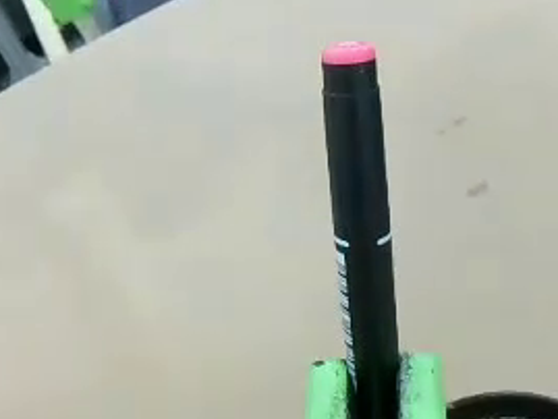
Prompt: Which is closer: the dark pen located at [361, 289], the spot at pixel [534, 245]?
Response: The dark pen located at [361, 289].

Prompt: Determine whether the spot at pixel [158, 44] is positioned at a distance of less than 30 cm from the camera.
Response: No.

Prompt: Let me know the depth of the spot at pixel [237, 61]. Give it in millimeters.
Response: About 572 mm.

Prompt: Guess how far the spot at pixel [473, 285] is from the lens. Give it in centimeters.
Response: About 35.9 cm.

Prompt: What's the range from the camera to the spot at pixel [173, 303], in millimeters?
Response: About 420 mm.

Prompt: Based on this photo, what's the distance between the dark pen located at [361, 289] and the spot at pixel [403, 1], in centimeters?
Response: About 47.1 cm.

